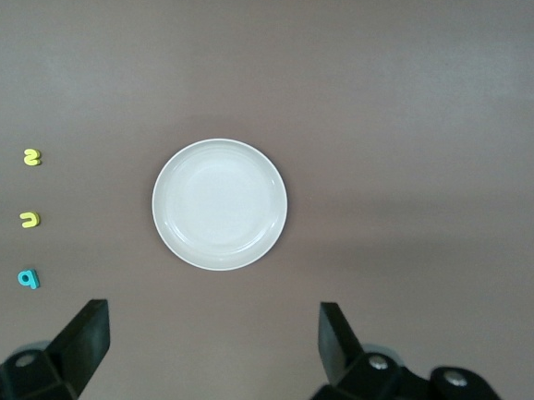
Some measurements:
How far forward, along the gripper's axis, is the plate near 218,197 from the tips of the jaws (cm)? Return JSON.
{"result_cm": 38.0}
